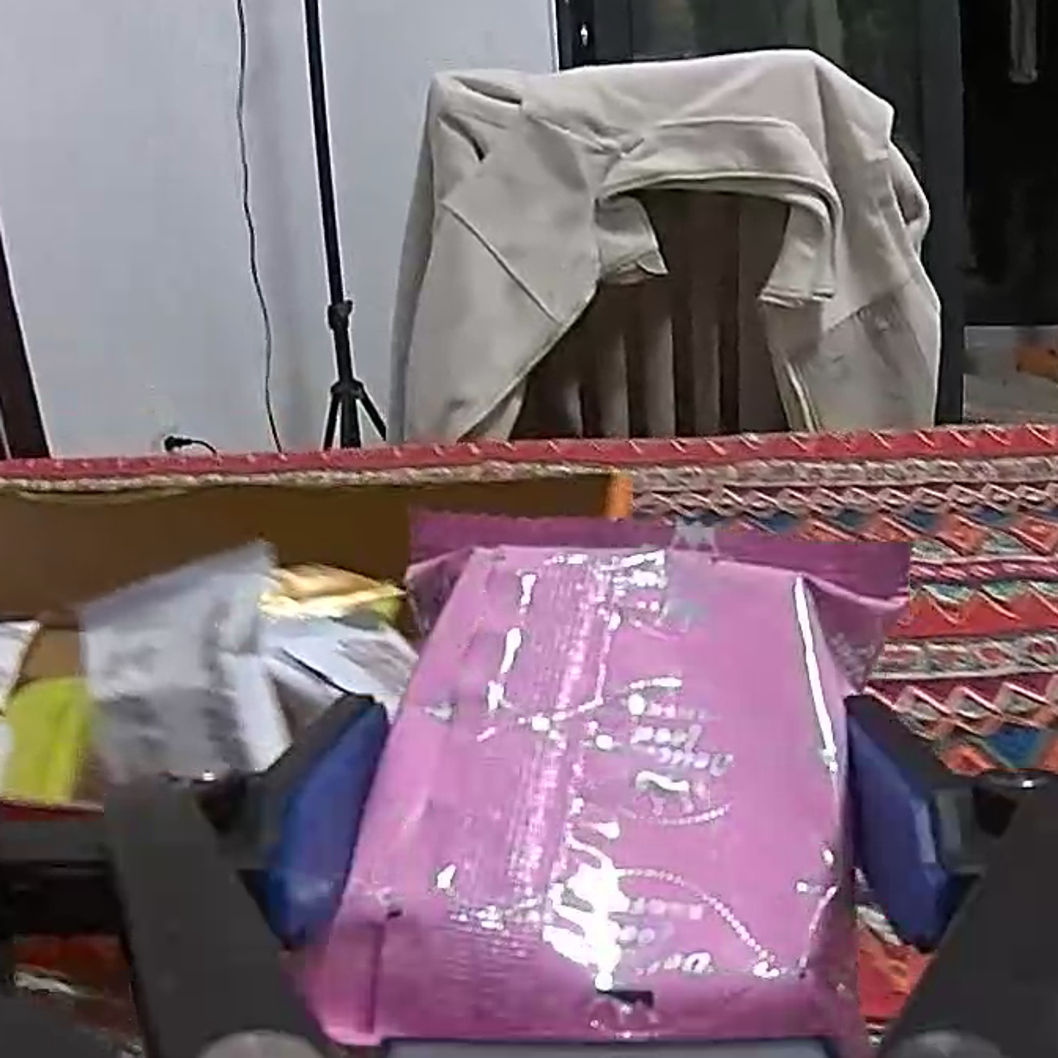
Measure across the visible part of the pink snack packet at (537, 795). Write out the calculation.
Real span ~ 4.9 cm
Edges: (370, 795), (846, 795)
Span in the image = 846 - 370 = 476 px
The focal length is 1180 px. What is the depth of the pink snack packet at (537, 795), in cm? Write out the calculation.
Distance from the camera = focal length * real span / span in the image = 1180 * 4.9 / 476 = 12.1 cm
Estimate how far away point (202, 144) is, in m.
1.698
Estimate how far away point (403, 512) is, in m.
0.459
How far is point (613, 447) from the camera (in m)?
0.688
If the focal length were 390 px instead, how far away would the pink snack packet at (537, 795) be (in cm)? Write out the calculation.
Distance from the camera = focal length * real span / span in the image = 390 * 4.9 / 476 = 4.0 cm
